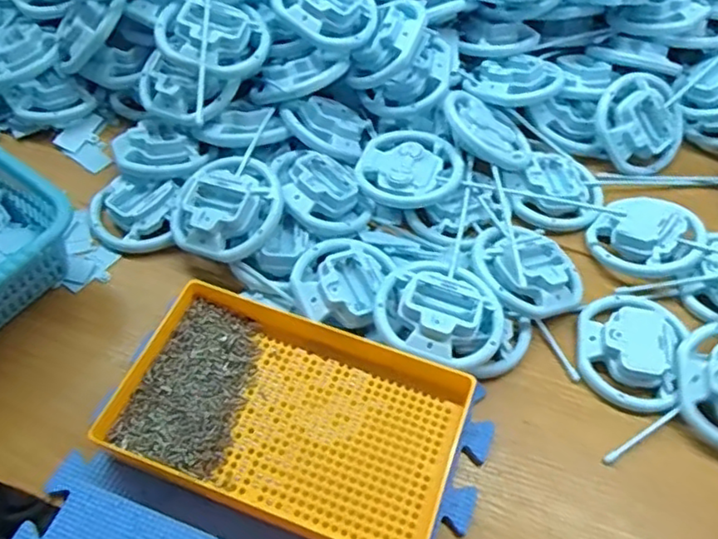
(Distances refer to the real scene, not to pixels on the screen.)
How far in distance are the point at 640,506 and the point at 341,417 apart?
0.23 metres

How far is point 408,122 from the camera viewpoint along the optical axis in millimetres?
659

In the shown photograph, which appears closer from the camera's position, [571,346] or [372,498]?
[372,498]

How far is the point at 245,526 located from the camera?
17.77 inches

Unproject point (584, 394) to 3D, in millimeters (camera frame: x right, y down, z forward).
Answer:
(187, 104, 531)

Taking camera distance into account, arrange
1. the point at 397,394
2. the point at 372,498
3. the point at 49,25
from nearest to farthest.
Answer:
the point at 372,498
the point at 397,394
the point at 49,25

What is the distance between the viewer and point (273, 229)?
0.58 metres

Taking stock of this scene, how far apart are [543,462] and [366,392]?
0.486 feet

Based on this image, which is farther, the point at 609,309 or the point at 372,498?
the point at 609,309

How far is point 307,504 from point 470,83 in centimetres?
47.4

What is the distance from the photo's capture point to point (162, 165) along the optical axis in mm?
616

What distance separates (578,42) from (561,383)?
1.356ft

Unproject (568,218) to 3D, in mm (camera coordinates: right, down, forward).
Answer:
(207, -51, 634)

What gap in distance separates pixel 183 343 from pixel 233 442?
0.09 metres

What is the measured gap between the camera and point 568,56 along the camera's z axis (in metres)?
0.74

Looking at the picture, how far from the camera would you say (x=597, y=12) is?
2.421 feet

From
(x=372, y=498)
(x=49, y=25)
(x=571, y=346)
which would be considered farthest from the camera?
(x=49, y=25)

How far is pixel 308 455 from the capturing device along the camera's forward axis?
0.47 m

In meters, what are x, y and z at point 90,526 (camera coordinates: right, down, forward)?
(-0.188, 0.179, 0.447)

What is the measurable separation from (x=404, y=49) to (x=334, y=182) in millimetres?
153

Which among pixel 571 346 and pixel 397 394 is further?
pixel 571 346

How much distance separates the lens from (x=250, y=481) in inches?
18.02

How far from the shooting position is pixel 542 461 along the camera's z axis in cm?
50.0
